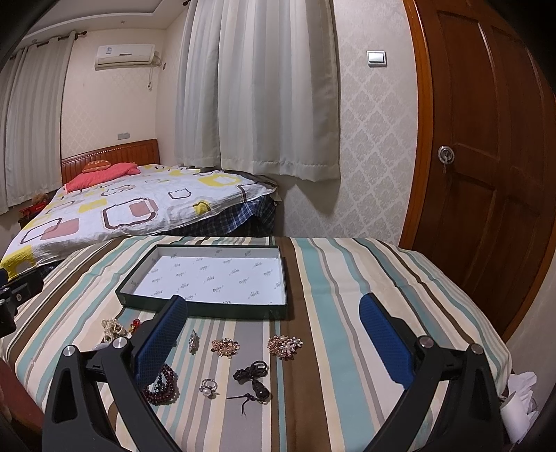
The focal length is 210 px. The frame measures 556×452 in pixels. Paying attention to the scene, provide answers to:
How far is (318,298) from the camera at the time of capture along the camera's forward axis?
390 mm

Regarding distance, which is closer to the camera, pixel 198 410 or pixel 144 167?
pixel 198 410

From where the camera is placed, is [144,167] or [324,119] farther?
[144,167]

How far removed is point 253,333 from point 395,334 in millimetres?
278

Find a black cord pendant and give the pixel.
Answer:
(253, 376)

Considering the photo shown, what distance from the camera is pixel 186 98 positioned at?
137.7cm

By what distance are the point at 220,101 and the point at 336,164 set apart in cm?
86.1

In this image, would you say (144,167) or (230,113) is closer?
(230,113)

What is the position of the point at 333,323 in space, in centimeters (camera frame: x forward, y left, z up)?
(32.9, -10.5, -14.5)

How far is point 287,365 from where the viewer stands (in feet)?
0.85

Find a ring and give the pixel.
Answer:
(208,386)

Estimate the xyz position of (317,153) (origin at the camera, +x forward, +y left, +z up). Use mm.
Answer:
(860, -204, 366)

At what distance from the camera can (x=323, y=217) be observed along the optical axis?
1.06 m

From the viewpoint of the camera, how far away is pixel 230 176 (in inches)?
49.28

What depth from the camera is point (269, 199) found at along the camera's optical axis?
119.6 cm

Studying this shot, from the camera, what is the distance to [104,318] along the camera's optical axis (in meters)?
0.29

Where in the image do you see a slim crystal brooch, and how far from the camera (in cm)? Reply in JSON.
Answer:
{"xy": [193, 340], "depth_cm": 28.5}

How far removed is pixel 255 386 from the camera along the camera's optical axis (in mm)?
220

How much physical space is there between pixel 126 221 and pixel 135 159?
2.12 meters

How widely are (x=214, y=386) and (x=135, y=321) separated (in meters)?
0.19
